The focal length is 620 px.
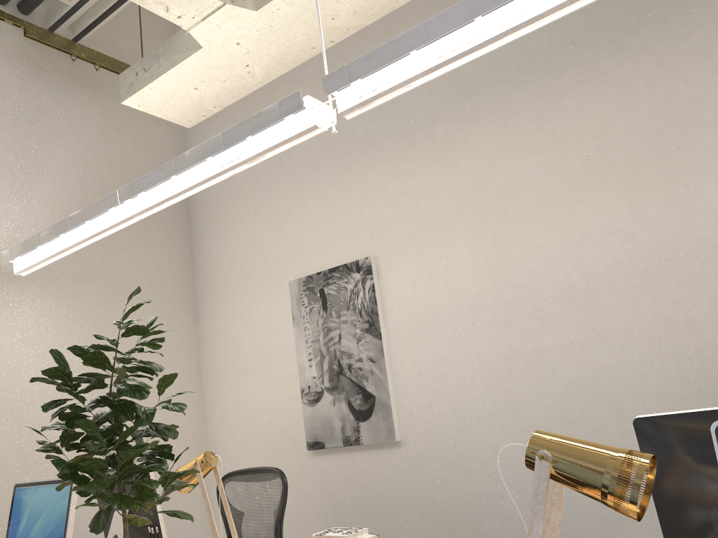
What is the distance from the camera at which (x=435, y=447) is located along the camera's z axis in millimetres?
3685

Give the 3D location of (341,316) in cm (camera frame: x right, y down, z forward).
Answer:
(-11, 25, 414)

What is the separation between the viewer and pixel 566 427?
325 centimetres

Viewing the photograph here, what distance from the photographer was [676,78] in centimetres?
310

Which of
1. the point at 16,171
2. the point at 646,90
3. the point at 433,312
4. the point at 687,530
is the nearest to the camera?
the point at 687,530

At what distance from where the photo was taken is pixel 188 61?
3.03 metres

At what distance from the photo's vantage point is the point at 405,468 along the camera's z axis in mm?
3791

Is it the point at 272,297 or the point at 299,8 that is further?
the point at 272,297

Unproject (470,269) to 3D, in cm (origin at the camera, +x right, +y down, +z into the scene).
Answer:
(66, -5, 367)

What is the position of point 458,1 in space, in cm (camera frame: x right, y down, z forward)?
(63, -175, 391)

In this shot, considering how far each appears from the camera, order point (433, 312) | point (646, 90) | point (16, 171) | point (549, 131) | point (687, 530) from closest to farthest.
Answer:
point (687, 530)
point (646, 90)
point (549, 131)
point (433, 312)
point (16, 171)

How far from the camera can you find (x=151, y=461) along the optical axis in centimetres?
200

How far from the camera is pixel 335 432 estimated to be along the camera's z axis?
408 cm

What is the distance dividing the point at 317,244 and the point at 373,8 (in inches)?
74.9

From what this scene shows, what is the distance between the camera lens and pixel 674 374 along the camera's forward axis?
297 centimetres

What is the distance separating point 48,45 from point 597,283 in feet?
13.0

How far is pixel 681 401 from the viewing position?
9.65 feet

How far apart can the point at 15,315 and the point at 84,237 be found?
111 centimetres

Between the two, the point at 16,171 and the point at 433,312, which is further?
the point at 16,171

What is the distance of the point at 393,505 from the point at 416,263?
150cm

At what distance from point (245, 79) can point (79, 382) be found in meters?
1.87

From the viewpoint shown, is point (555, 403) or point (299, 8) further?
point (555, 403)

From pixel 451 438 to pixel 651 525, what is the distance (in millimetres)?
1108
